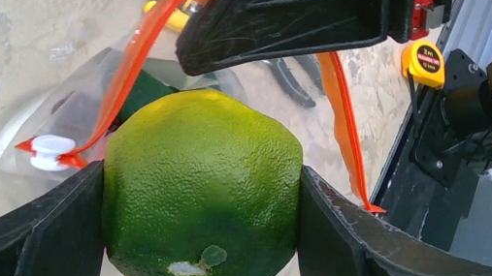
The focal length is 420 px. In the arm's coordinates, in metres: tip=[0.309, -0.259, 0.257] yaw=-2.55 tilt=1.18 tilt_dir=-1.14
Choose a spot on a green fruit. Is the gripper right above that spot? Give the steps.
Green fruit: at (203, 159)
Where the gripper would land: (204, 172)
Offset right in the picture ≈ -0.009 m
Offset up in the picture ≈ -0.001 m
Picture right, in the arm's axes = (cos(yaw), sin(yaw)) = (cos(-2.55), sin(-2.55)) = (-0.830, -0.558)
Picture up, in the arm's axes = (-sin(yaw), cos(yaw)) = (0.558, -0.830)
Move = offset right × picture right + offset up × picture up = -0.009 × (-0.830, -0.558) + (-0.001) × (0.558, -0.830) = (0.007, 0.006) m
Target = tip + move = (0.309, -0.259) + (0.007, 0.006) = (0.316, -0.253) m
Distance to move = √(0.007² + 0.006²) = 0.009 m
Lined up (within 0.02 m)? 0.009 < 0.02, so yes
